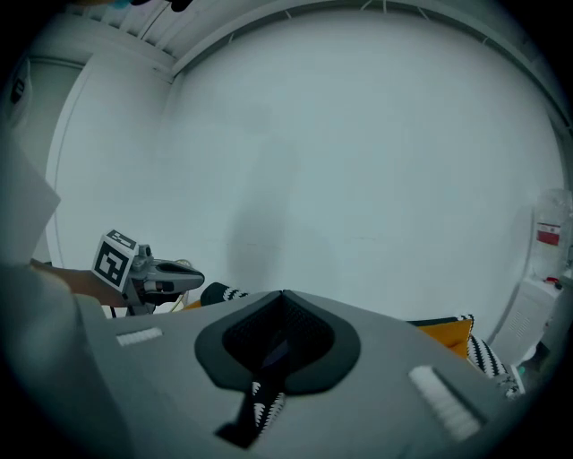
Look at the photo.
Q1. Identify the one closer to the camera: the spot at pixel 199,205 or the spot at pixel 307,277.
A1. spot at pixel 307,277

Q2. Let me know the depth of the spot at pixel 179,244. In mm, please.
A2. 1088

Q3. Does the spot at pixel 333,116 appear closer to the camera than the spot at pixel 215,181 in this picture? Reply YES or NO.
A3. YES

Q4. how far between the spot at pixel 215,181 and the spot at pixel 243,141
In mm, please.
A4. 330

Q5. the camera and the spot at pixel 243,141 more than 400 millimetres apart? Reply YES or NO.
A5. YES

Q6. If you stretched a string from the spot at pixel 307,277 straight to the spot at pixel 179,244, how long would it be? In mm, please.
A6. 1199

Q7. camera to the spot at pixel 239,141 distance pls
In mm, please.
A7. 748

